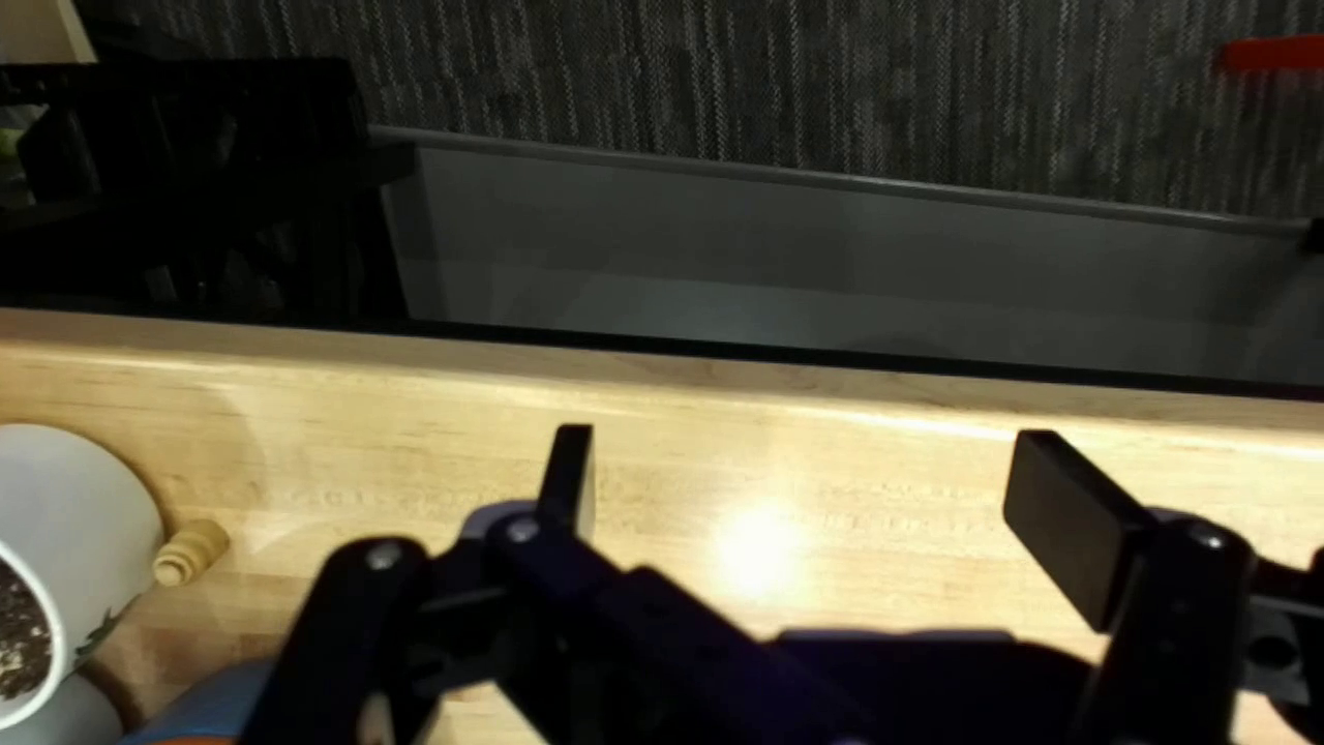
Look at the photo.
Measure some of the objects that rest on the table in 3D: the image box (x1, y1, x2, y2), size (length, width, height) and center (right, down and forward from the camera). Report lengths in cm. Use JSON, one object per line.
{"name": "small wooden peg", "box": [153, 519, 230, 587], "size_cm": [1.3, 1.2, 2.2], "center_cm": [-16.0, 6.0, 25.9]}

